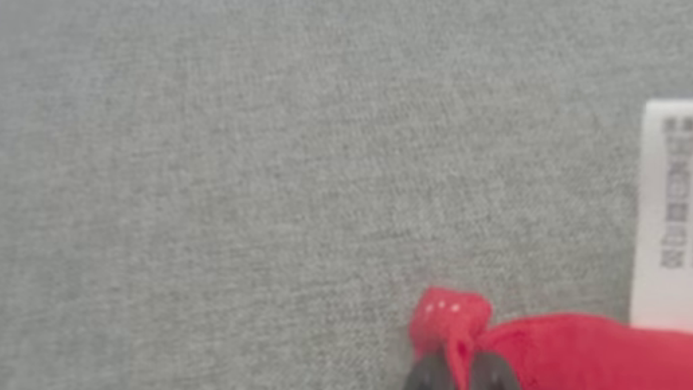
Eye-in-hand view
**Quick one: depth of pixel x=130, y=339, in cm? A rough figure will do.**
11 centimetres

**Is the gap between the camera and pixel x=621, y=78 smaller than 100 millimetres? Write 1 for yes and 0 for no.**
0

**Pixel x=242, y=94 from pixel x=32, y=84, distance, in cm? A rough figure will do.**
4 centimetres

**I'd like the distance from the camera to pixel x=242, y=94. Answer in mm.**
151 millimetres

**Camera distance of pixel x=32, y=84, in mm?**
156 millimetres

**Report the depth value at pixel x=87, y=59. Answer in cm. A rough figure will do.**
16 centimetres

